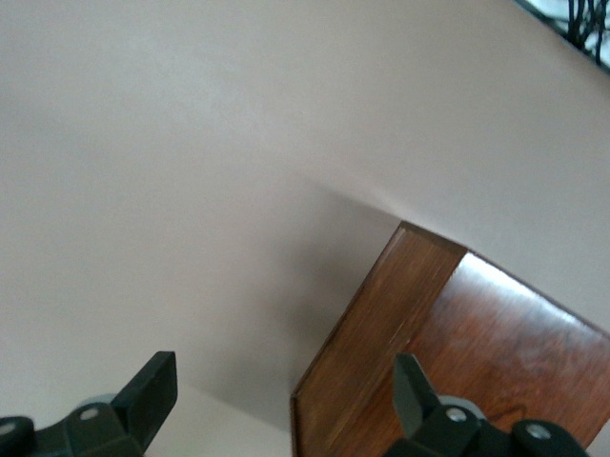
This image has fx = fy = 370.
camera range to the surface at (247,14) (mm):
512
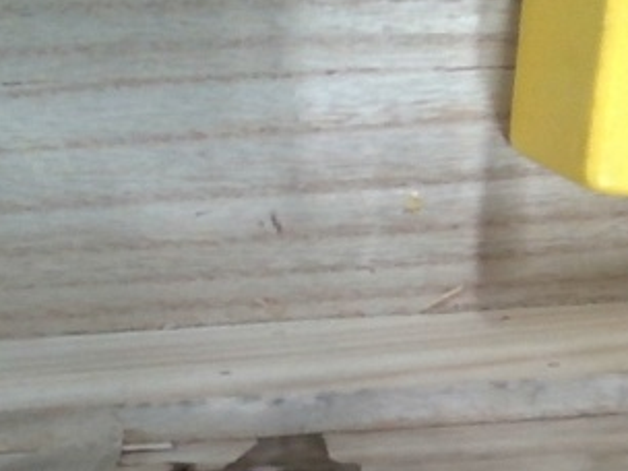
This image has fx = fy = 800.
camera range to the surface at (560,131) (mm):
153
